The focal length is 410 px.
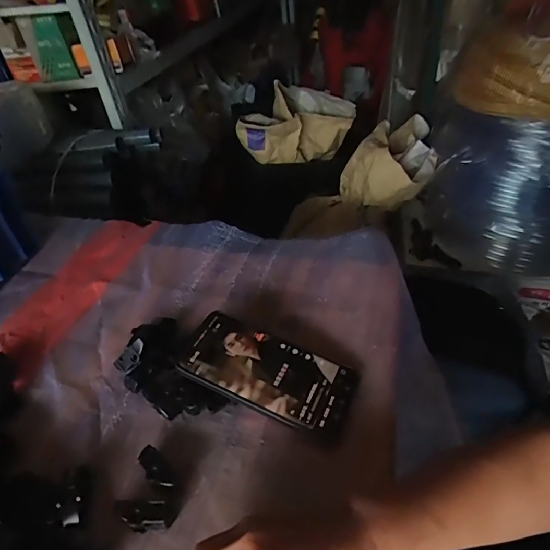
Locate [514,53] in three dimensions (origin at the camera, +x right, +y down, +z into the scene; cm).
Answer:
(37.4, -34.6, 63.8)

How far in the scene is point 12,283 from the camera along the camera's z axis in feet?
1.83

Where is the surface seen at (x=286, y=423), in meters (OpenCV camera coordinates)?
(0.010, 0.129, 0.354)

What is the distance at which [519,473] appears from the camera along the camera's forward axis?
29.9 cm

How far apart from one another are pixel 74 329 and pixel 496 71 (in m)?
0.74

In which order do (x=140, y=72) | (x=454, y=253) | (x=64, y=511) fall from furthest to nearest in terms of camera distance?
(x=140, y=72) → (x=454, y=253) → (x=64, y=511)

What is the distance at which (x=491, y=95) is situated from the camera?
0.69m

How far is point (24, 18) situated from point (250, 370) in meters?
1.00

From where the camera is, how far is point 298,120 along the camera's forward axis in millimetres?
1075

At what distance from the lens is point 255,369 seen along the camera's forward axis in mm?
383

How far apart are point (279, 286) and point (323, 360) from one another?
0.14 metres

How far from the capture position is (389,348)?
419mm

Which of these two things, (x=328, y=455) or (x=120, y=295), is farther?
(x=120, y=295)

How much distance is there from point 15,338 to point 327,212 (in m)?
0.75

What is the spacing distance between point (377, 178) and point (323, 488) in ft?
2.06

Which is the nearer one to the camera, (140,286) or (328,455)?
(328,455)

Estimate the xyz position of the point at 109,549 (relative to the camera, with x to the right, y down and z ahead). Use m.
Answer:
(-0.124, 0.206, 0.307)

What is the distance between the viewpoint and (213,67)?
1.54 m

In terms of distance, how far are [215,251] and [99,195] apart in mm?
364

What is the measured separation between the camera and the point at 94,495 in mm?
327

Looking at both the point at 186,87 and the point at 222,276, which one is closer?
the point at 222,276

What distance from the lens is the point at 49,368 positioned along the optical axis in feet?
1.43

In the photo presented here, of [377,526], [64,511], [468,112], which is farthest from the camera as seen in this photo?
[468,112]
